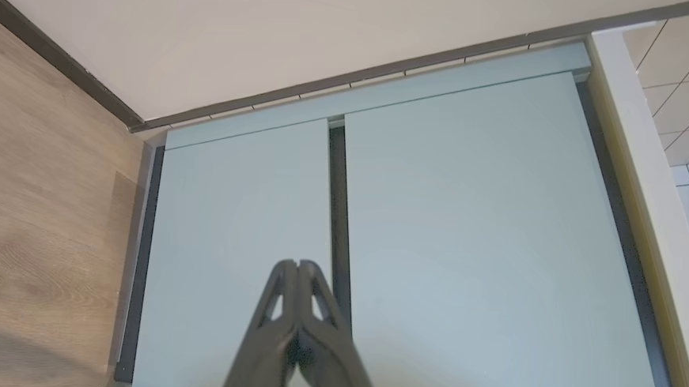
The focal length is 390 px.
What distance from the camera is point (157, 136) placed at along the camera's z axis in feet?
2.890

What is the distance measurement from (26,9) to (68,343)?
0.580 meters

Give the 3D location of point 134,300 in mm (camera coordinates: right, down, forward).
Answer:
(-426, 219, 731)

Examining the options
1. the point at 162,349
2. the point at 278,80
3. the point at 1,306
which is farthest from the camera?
the point at 278,80

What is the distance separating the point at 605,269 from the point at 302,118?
1.760 feet

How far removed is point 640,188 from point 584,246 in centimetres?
10.4

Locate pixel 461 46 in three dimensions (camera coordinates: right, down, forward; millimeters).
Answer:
(199, -253, 704)

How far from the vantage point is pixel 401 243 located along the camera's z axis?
0.606m

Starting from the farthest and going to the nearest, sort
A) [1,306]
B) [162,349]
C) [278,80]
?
1. [278,80]
2. [162,349]
3. [1,306]

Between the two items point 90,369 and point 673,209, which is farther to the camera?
point 90,369

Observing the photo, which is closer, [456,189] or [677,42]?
[456,189]

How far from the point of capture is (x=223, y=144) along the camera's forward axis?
781mm

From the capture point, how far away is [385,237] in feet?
2.019

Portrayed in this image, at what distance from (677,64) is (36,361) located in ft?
4.017

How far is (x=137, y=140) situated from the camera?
2.904 feet

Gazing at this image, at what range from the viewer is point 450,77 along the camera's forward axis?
0.711m

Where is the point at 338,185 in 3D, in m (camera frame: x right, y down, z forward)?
(-0.012, -0.012, 0.677)

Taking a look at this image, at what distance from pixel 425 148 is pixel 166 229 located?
51.0 centimetres

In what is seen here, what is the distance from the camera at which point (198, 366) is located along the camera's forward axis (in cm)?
59.8

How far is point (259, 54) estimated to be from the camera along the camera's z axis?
705 mm

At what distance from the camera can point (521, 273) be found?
55.2cm

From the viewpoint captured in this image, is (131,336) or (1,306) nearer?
(1,306)

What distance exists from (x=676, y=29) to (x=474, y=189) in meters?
0.451
